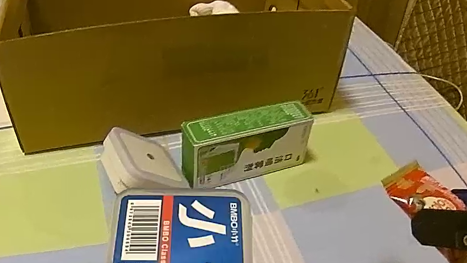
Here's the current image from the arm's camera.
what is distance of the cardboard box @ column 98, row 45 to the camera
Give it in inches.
12.8 in
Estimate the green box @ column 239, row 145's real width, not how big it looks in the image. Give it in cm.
6.2 cm
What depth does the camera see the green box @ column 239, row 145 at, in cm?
34.4 cm
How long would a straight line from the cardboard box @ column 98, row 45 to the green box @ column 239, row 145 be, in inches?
5.7 in
